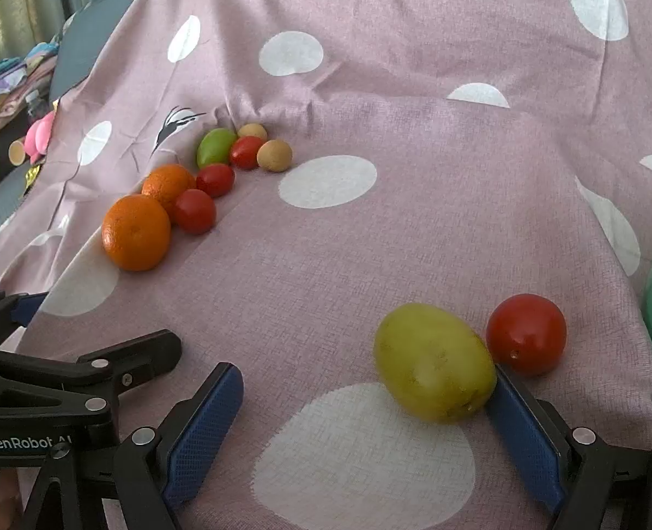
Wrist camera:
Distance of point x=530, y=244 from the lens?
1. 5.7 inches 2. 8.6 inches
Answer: 1
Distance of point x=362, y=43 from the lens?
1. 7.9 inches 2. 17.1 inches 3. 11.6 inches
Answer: 3
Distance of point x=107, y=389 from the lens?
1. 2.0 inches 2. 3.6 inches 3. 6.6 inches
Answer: 2
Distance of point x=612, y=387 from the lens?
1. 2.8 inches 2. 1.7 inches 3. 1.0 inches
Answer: 1
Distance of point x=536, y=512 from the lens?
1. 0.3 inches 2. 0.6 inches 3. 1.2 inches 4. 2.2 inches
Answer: 4
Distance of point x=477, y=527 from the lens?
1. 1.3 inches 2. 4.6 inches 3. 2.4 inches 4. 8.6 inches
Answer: 3
